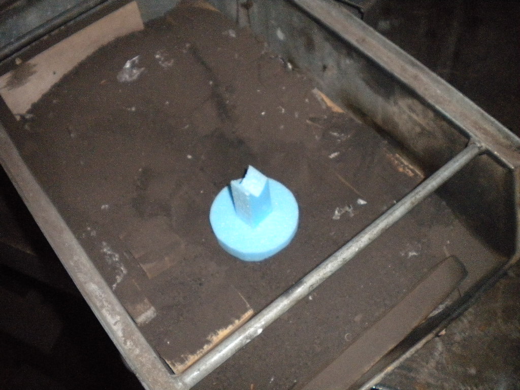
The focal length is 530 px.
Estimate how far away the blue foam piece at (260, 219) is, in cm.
87.5
